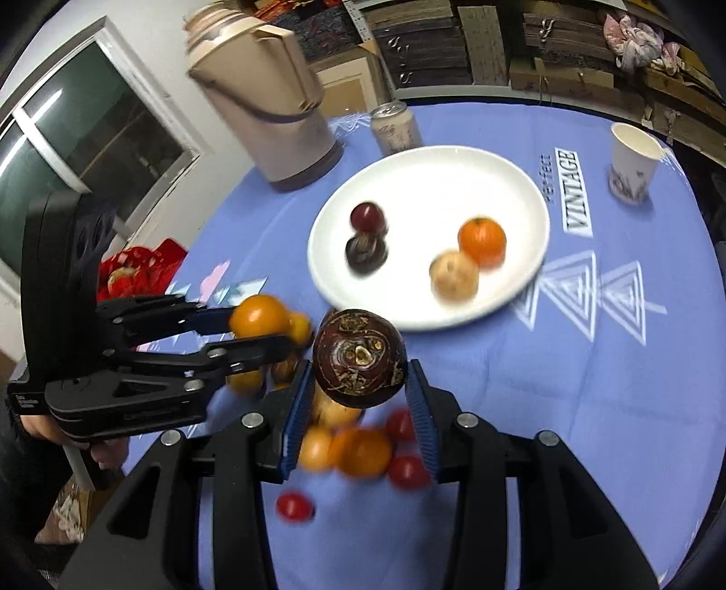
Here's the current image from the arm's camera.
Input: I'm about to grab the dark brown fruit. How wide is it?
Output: 1.5 inches
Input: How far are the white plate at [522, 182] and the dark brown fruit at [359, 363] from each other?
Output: 10.5 inches
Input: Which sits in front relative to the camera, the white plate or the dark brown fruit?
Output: the dark brown fruit
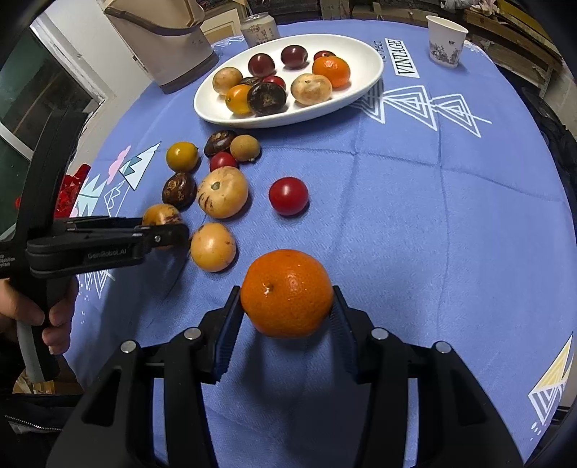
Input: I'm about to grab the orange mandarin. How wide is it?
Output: 1.8 inches
